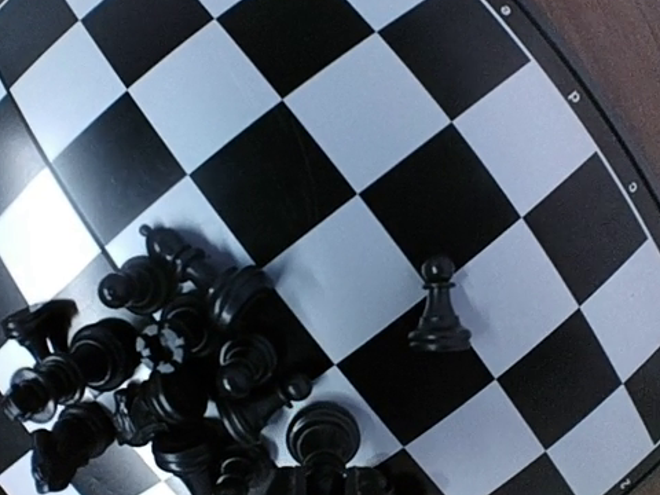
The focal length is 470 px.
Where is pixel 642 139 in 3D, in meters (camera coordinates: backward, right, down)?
(-0.133, 0.108, -0.037)

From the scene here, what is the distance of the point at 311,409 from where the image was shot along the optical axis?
118 millimetres

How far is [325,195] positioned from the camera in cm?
11.8

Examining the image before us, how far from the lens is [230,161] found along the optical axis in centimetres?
11.8

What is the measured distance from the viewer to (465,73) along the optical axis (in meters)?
0.116

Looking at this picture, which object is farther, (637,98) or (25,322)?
(637,98)

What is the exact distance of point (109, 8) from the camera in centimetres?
11.6

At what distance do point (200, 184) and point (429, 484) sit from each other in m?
0.106

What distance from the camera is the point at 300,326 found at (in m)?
0.120

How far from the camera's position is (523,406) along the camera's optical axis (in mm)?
121

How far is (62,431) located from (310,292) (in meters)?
0.080

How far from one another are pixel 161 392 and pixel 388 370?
0.191 ft

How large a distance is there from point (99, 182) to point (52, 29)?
2.14 inches

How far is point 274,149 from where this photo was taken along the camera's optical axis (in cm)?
11.8

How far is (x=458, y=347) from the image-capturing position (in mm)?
106

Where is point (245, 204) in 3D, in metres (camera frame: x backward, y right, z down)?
(-0.118, -0.022, -0.011)

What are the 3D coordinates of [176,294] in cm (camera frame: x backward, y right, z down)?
(-11.7, -4.0, 1.2)

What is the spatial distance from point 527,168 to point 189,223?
91 mm

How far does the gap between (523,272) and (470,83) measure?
53 mm
